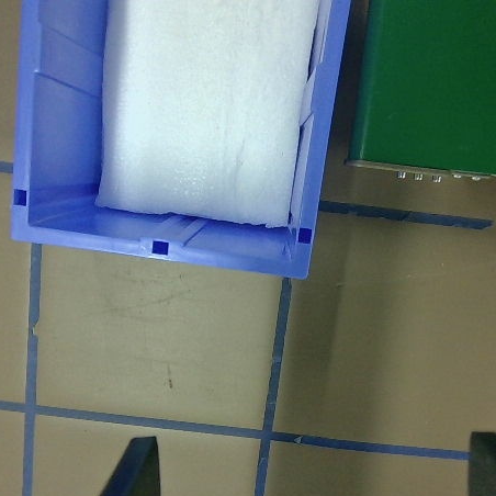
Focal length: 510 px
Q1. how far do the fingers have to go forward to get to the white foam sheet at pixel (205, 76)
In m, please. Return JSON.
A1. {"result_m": 0.279}

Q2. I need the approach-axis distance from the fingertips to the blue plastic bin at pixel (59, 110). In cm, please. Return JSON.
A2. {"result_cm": 21.2}

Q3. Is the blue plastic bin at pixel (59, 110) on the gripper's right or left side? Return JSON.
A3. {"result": "left"}

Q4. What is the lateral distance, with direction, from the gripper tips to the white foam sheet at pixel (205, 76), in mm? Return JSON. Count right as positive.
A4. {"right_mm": -66}

